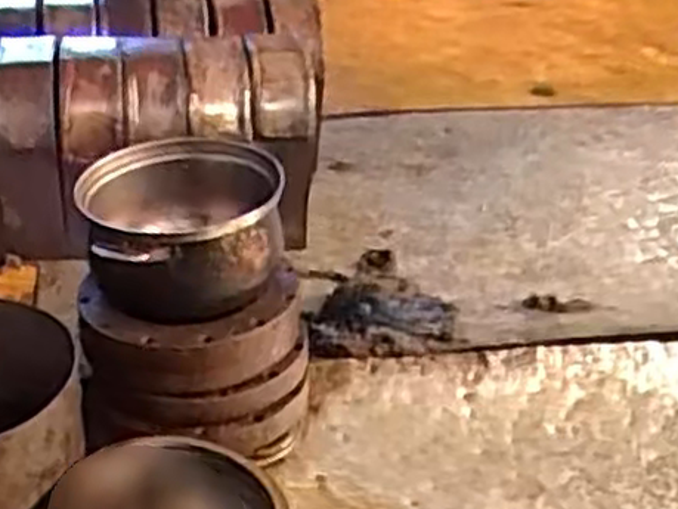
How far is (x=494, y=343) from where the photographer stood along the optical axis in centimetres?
126.1

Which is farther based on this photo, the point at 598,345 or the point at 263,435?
the point at 598,345

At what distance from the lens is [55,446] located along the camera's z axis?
0.887 metres

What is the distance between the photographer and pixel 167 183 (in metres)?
1.107

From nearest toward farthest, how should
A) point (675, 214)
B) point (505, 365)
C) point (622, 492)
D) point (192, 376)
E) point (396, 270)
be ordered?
point (192, 376)
point (622, 492)
point (505, 365)
point (396, 270)
point (675, 214)

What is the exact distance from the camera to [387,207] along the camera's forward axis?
1.609 m

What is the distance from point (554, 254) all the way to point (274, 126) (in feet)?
1.485

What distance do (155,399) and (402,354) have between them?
31.5cm

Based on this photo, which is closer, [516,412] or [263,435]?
[263,435]

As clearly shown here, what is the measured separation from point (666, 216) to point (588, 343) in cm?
54.7

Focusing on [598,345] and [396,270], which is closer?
[598,345]

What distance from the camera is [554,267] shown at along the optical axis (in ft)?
4.886

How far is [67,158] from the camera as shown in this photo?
1.325m

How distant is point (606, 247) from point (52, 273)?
816mm

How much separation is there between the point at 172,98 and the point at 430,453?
59.3 centimetres

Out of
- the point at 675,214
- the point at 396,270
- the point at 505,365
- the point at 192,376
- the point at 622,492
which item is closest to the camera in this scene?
the point at 192,376

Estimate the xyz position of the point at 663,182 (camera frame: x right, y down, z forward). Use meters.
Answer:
(0.537, -0.123, 1.806)

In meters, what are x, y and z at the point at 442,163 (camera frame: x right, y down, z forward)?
(0.173, -0.158, 1.786)

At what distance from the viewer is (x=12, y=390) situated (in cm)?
103.3

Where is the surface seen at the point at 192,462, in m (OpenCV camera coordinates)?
(-0.144, 0.205, 0.991)

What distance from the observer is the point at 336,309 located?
1.251 metres

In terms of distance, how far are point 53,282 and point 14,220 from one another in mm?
104

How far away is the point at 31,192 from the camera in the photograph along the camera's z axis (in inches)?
52.33
